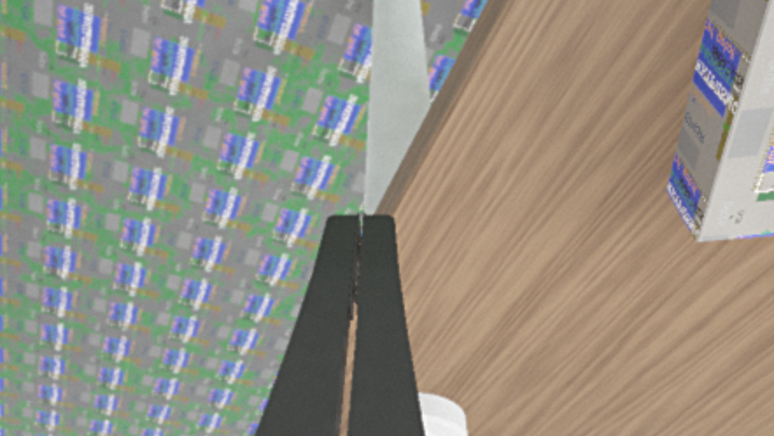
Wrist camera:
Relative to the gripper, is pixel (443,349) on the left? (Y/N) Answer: N
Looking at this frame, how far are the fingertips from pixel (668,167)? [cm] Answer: 22.7
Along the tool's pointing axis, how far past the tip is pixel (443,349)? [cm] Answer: 12.5
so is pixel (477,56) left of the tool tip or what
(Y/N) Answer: N
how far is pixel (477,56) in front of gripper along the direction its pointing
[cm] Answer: 14.0
